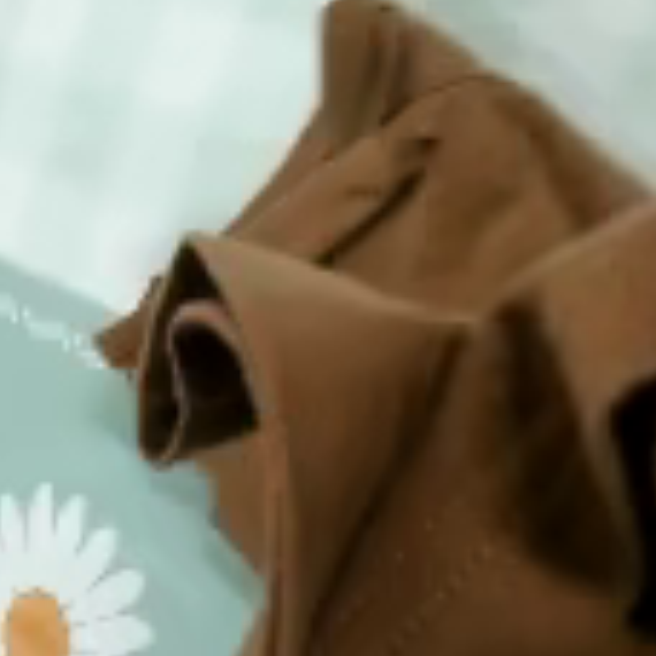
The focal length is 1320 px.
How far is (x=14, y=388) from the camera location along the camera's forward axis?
1.801 ft

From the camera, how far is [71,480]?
521 mm

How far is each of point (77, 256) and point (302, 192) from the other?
0.420ft

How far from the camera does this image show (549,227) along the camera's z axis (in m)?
0.407

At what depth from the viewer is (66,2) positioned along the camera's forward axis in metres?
0.561

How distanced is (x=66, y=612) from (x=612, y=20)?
0.295 m

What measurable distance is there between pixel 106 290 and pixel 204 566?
12.2 cm

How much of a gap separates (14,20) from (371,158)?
21.9 cm

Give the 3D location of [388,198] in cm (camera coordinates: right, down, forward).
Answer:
(1.9, -4.1, 43.6)

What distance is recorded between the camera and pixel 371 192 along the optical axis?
43.8 cm

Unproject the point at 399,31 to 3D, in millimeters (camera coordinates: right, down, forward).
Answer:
(23, -95, 442)

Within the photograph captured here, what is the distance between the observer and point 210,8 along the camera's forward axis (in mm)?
509

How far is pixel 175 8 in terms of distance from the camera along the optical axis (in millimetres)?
520

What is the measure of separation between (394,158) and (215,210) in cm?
8.6

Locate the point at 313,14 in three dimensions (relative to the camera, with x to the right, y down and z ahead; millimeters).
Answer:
(-6, -109, 478)

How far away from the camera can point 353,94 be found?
1.494 feet

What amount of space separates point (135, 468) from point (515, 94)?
0.199 metres

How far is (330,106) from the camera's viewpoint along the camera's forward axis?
1.511 feet
